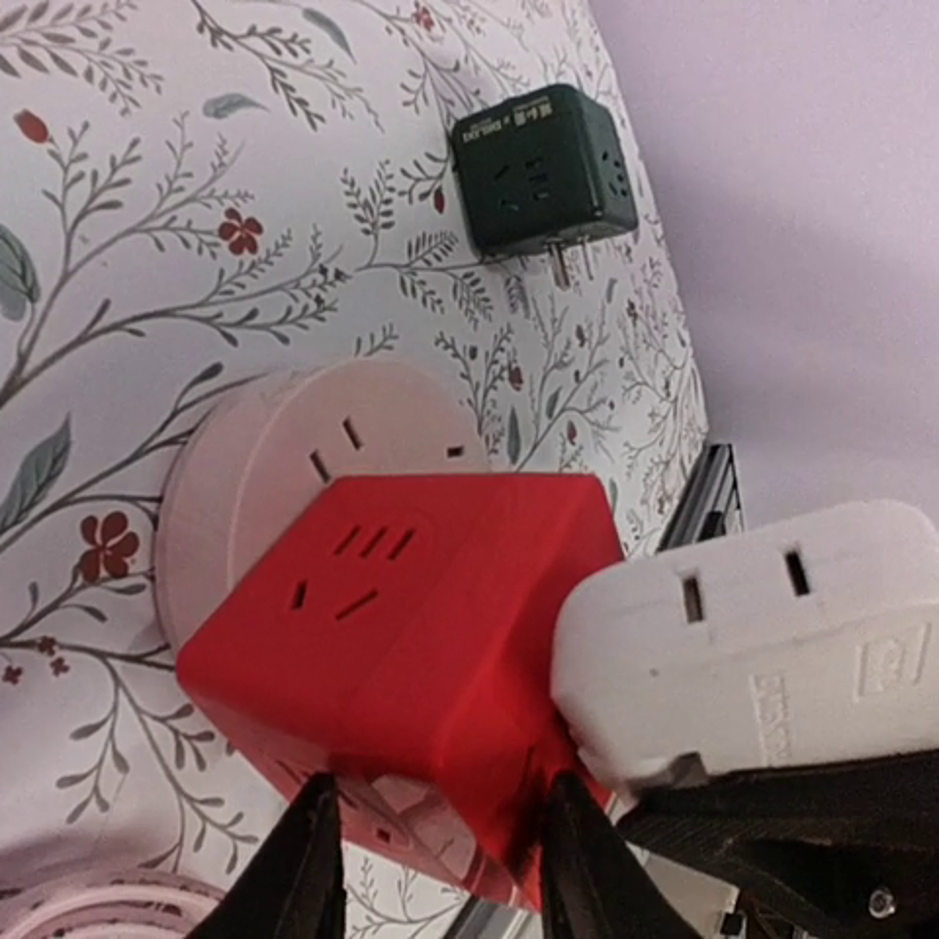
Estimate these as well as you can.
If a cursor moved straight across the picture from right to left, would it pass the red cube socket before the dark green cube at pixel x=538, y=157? No
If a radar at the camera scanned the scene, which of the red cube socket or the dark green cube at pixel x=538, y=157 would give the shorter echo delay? The red cube socket
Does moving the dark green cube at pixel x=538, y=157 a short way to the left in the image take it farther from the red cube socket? No
